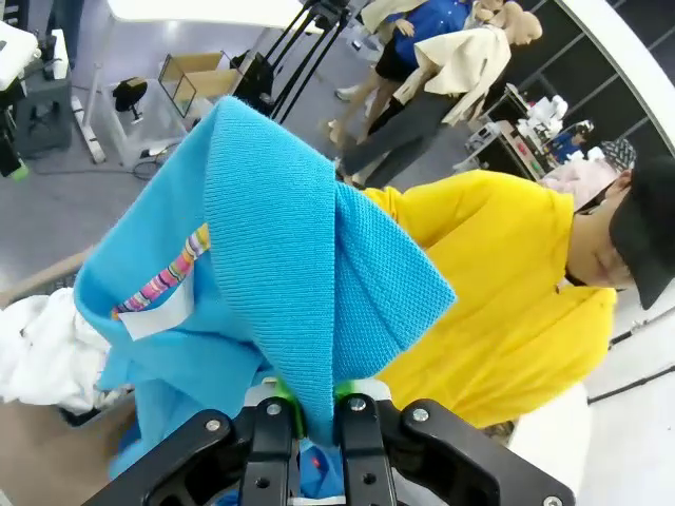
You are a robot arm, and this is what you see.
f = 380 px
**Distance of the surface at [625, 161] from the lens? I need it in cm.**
203

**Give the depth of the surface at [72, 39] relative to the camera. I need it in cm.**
159

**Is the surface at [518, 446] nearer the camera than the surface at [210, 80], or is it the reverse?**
surface at [518, 446]

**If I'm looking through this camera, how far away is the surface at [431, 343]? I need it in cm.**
74

